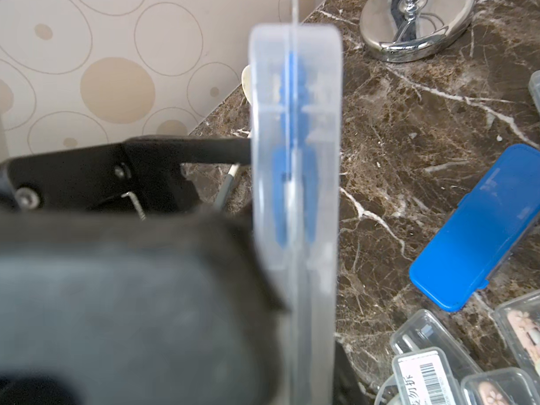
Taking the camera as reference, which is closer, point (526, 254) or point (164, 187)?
point (164, 187)

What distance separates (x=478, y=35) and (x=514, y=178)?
0.188 meters

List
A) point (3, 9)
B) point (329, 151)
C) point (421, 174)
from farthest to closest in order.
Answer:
point (3, 9) > point (421, 174) > point (329, 151)

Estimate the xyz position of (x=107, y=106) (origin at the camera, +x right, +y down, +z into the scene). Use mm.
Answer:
(-259, -145, 497)

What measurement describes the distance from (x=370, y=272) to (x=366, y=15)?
332mm

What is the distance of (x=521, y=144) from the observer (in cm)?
25.4

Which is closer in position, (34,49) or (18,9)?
(18,9)

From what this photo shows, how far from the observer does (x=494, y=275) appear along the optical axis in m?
0.244

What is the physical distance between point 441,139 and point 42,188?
0.339 m

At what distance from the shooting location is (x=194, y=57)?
1.667ft

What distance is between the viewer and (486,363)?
0.744 ft

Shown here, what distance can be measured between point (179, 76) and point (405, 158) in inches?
15.55

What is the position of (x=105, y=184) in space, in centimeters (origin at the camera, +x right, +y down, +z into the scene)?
(-6.3, -0.7, 12.0)

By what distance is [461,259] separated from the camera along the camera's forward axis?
0.809 ft

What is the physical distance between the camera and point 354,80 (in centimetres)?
39.5

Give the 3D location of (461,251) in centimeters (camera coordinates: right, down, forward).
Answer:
(17.0, 4.0, 24.9)

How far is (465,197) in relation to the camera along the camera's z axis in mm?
275

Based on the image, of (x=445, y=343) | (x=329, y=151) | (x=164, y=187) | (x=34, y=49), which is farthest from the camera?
(x=34, y=49)

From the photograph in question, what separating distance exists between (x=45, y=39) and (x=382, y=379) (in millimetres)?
544

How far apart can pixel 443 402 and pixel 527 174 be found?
19.2 cm

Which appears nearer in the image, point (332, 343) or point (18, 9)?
point (332, 343)

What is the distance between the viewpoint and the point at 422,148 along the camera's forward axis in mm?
314

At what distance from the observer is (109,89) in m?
0.482
